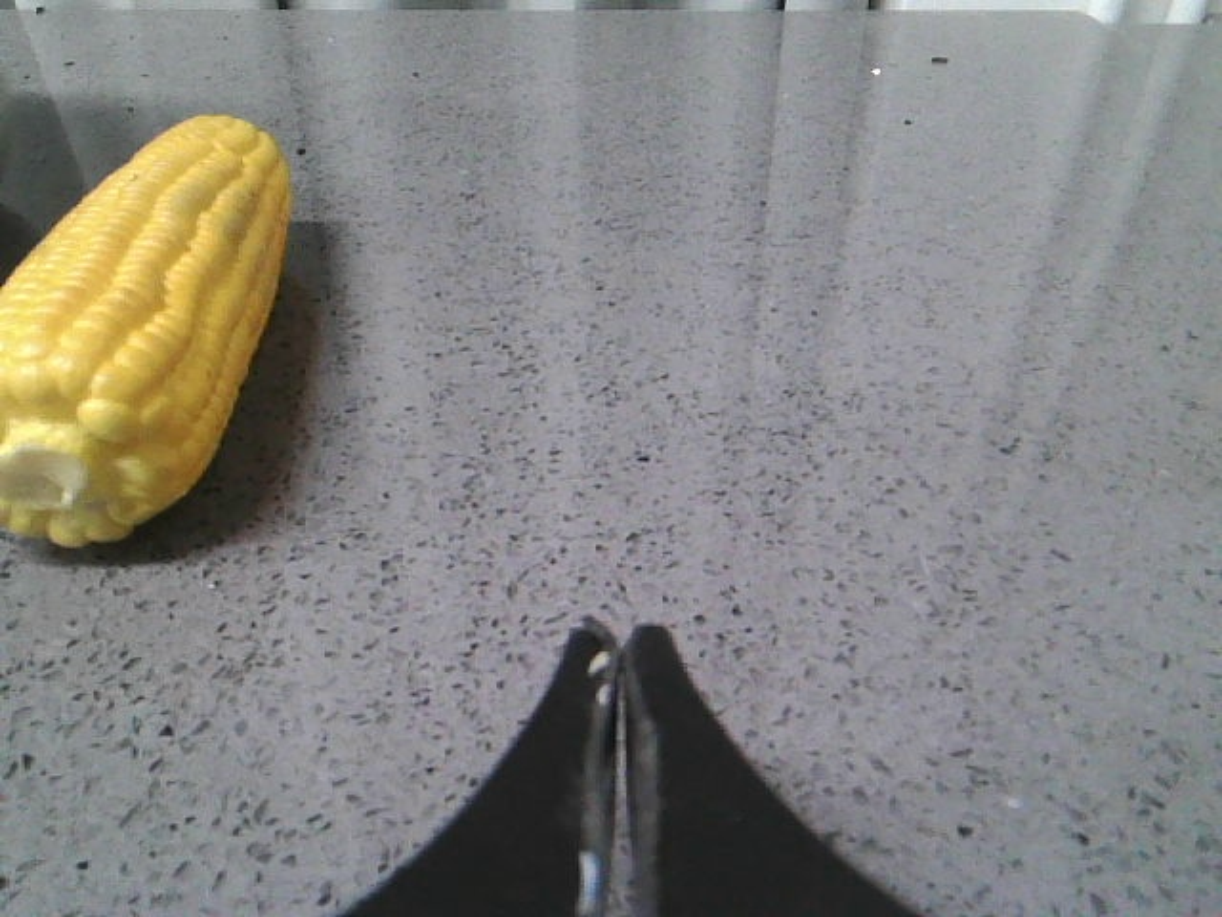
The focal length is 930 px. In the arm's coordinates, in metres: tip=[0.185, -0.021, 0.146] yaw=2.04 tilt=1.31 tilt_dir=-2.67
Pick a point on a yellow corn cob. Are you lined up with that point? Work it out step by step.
Yellow corn cob: pixel (134, 316)
Where the gripper would land if lowered straight down: (626, 864)
Offset right in the picture ~ -0.091 m
Offset up in the picture ~ 0.082 m
Picture right, in the arm's axes = (cos(yaw), sin(yaw)) = (cos(2.04), sin(2.04)) = (-0.452, 0.892)
Picture up, in the arm's axes = (-sin(yaw), cos(yaw)) = (-0.892, -0.452)
Move = offset right * picture right + offset up * picture up = -0.091 * (-0.452, 0.892) + 0.082 * (-0.892, -0.452) = (-0.032, -0.118) m
Goal = tip + move = (0.185, -0.021) + (-0.032, -0.118) = (0.153, -0.139) m
Distance to move = sqrt((-0.032)**2 + (-0.118)**2) = 0.122 m
Lined up (within 0.02 m)? 0.122 >= 0.02, so no
